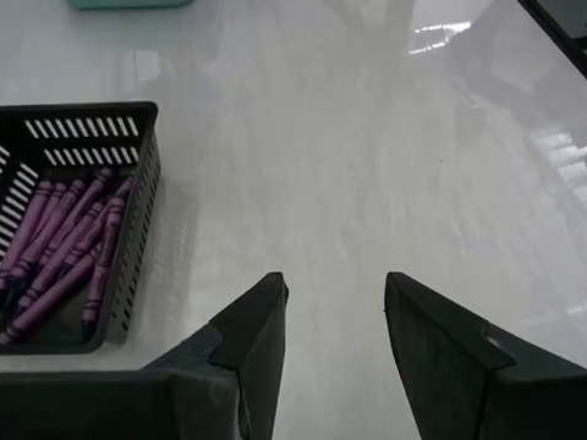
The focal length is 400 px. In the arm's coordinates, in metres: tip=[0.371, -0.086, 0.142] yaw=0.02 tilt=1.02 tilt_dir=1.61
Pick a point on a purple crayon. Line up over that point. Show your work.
Purple crayon: at (48, 274)
Spot straight below the gripper: (325, 406)
Offset right in the image ≈ -0.171 m
Offset up in the image ≈ 0.074 m
Image right, in the arm's axes = (cos(yaw), sin(yaw)) = (cos(0.02), sin(0.02)) = (1.000, 0.020)
Image up, in the arm's axes = (-sin(yaw), cos(yaw)) = (-0.020, 1.000)
Move = offset right × image right + offset up × image up = -0.171 × (1.000, 0.020) + 0.074 × (-0.020, 1.000) = (-0.172, 0.071) m
Goal = tip + move = (0.371, -0.086) + (-0.172, 0.071) = (0.199, -0.015) m
Distance to move = √((-0.172)² + 0.071²) = 0.186 m
Already lined up (within 0.02 m)? 0.186 ≥ 0.02, so no
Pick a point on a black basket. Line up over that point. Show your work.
Black basket: at (34, 142)
Spot straight below the gripper: (325, 406)
Offset right in the image ≈ -0.197 m
Offset up in the image ≈ 0.161 m
Image right, in the arm's axes = (cos(yaw), sin(yaw)) = (cos(0.02), sin(0.02)) = (1.000, 0.020)
Image up, in the arm's axes = (-sin(yaw), cos(yaw)) = (-0.020, 1.000)
Move = offset right × image right + offset up × image up = -0.197 × (1.000, 0.020) + 0.161 × (-0.020, 1.000) = (-0.200, 0.157) m
Goal = tip + move = (0.371, -0.086) + (-0.200, 0.157) = (0.171, 0.071) m
Distance to move = √((-0.200)² + 0.157²) = 0.254 m
Already lined up (within 0.02 m)? 0.254 ≥ 0.02, so no
